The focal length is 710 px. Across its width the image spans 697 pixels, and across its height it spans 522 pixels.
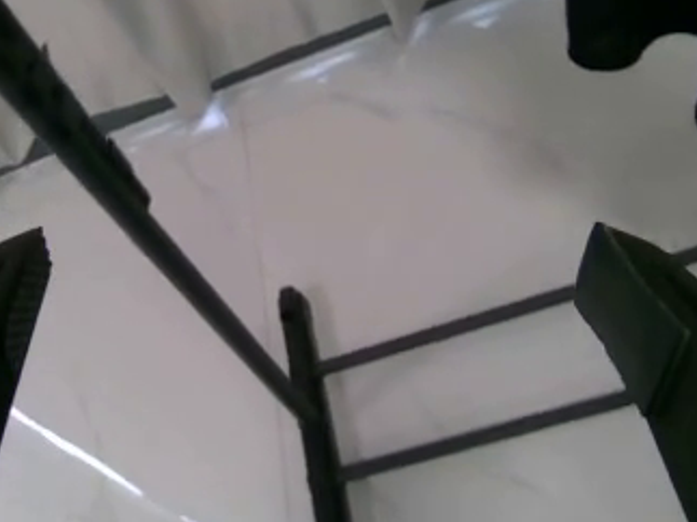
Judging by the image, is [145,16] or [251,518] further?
[145,16]

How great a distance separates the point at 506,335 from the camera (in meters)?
0.875

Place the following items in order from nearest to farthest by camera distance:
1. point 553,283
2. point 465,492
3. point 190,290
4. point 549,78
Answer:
point 190,290
point 465,492
point 553,283
point 549,78

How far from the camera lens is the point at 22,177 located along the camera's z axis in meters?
1.298

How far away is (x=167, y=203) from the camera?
1157 mm

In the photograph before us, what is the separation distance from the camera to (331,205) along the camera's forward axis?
1065 mm

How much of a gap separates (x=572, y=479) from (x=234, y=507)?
385 mm

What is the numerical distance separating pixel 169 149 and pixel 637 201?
2.478 feet

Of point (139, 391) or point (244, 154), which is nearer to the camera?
point (139, 391)

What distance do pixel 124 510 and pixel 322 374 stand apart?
1.021 feet

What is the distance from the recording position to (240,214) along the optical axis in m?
1.103

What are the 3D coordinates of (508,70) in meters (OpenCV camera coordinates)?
(0.240, -0.293, 1.121)

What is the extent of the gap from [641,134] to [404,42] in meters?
0.419

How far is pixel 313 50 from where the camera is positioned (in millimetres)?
1249

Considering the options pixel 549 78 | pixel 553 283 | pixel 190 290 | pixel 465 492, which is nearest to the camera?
pixel 190 290

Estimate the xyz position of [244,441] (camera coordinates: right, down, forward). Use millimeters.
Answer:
(-134, 231, 885)

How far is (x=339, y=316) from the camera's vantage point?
952 mm

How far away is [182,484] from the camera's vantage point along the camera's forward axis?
0.872 m

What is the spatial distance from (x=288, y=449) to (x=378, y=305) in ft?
0.734

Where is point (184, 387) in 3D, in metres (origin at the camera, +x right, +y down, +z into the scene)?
(-0.229, 0.176, 0.952)

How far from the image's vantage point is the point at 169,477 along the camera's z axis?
883 mm

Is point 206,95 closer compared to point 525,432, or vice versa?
point 525,432

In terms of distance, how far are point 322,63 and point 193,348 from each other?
564mm
